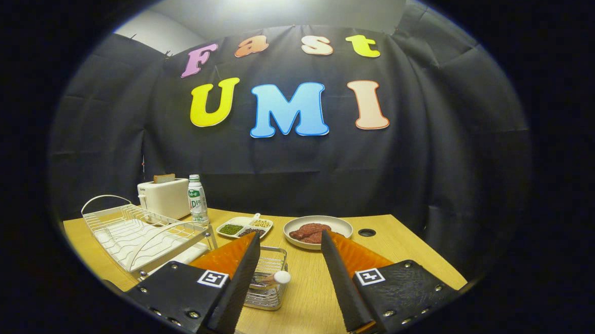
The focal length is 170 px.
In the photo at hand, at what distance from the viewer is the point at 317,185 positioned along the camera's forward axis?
2.225ft

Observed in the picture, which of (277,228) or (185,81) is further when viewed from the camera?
(185,81)

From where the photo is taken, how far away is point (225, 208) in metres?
0.702

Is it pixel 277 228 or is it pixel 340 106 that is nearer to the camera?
pixel 277 228

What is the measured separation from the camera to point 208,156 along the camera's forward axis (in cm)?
70.5

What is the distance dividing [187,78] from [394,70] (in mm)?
1200

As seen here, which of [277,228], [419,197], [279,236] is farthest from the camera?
[419,197]

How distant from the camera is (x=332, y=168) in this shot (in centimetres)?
67.4

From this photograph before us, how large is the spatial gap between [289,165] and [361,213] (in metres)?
0.392

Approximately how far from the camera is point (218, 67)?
27.68 inches

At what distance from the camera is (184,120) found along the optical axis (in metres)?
0.711

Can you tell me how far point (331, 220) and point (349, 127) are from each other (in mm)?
435

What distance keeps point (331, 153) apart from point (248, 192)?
403mm

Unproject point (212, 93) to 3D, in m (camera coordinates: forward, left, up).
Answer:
(0.703, 0.438, 0.443)

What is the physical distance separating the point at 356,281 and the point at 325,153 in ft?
2.075

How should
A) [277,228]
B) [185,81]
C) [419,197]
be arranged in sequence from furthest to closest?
1. [185,81]
2. [419,197]
3. [277,228]

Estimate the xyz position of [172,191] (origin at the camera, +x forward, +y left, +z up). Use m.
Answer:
(0.440, 0.422, -0.095)

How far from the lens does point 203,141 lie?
2.316 ft

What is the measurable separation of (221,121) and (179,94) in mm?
438

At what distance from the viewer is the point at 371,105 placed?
650mm

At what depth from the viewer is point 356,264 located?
0.083m

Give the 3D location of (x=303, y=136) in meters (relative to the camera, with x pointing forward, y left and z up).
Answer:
(0.680, -0.027, 0.145)

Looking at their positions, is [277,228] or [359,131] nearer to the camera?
[277,228]
